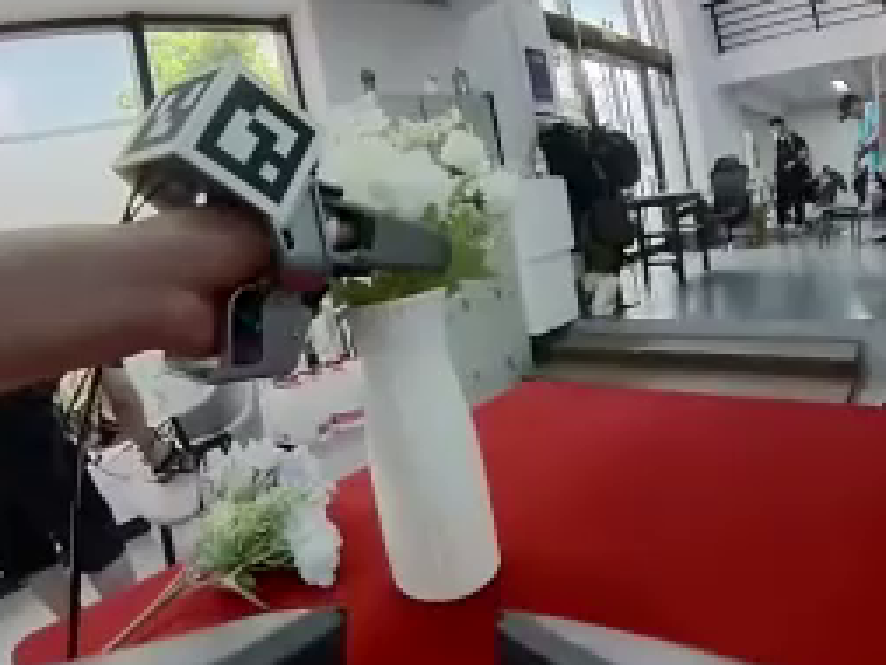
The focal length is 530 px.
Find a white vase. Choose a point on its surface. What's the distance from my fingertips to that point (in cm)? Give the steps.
Where the fingertips would meet: pixel (397, 611), depth ≈ 10.7 cm
White vase: pixel (425, 463), depth ≈ 37.2 cm
Forward = object depth − fingertip depth = 37.2 − 10.7 = 26.5 cm
Right of the fingertips ≈ 0.3 cm
Down from the fingertips ≈ 2.0 cm
Distance = √(forward² + right² + down²) = √(26.5² + 0.3² + 2.0²) = 26.6 cm
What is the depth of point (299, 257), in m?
0.270
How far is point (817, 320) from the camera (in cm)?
268.8
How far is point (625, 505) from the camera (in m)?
0.468
